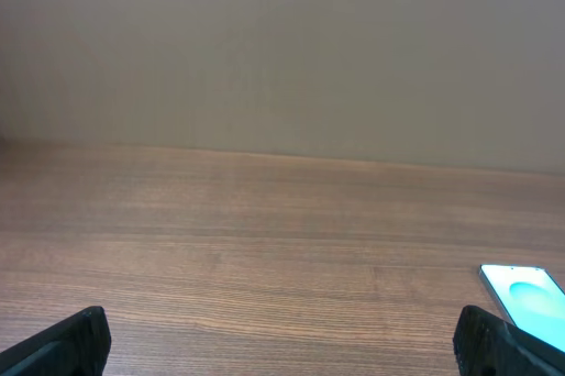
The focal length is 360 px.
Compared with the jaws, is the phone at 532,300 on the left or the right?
right
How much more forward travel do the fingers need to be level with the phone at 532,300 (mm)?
192 millimeters
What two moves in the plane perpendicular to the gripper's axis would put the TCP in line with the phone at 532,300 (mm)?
right: 238 millimeters; down: 165 millimeters
